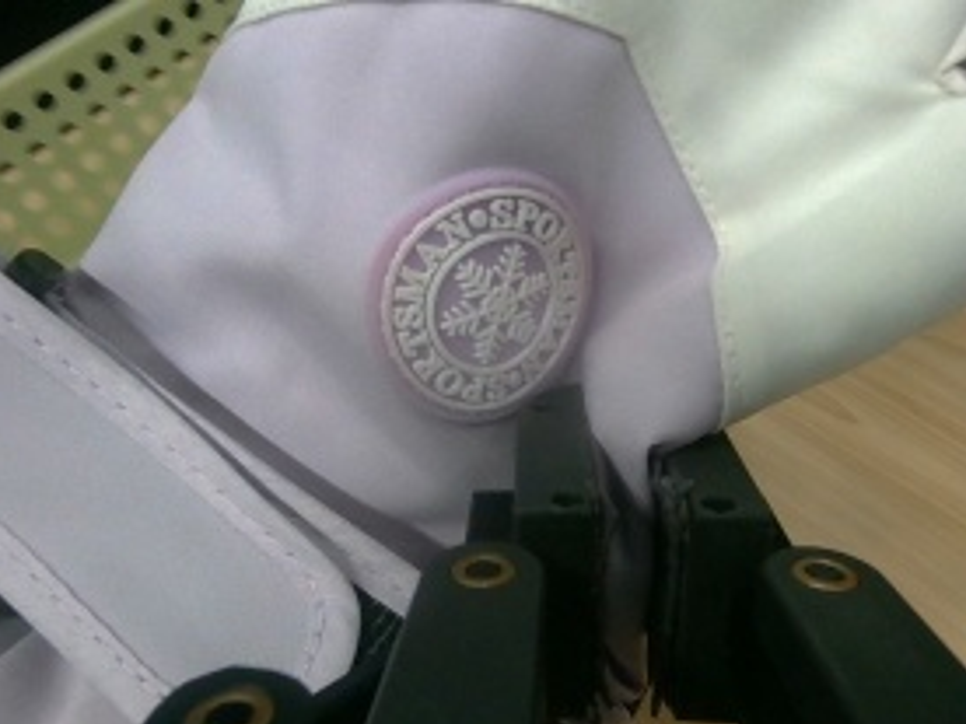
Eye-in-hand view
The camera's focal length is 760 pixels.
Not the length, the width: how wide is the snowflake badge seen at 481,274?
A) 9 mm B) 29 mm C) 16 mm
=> B
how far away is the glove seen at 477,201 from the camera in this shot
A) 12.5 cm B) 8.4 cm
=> B
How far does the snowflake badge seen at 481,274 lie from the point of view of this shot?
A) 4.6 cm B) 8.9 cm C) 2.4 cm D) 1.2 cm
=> B
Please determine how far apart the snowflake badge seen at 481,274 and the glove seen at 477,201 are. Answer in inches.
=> 0.3 in.
